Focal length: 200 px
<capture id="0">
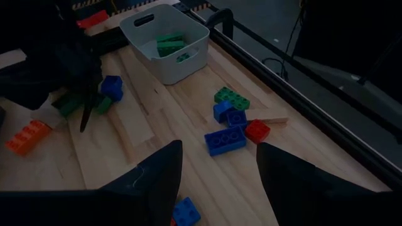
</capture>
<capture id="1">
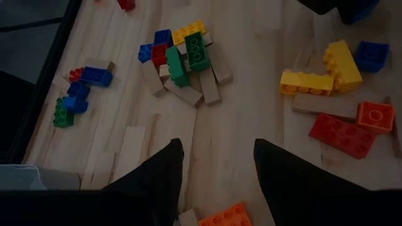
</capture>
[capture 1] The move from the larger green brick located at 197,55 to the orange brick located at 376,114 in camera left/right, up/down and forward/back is 22.1 centimetres to the right, 9.8 centimetres down and 9.3 centimetres back.
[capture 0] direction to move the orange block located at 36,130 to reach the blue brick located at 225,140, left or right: right
